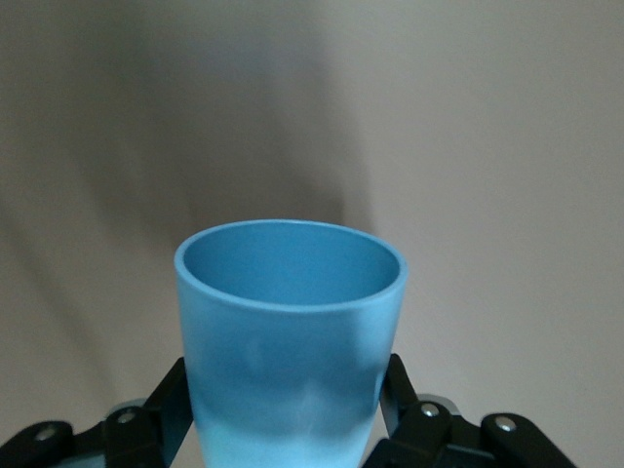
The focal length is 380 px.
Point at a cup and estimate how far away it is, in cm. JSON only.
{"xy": [267, 366], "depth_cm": 10.3}
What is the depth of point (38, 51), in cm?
18.3
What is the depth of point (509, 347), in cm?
21.3
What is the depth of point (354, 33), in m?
0.183
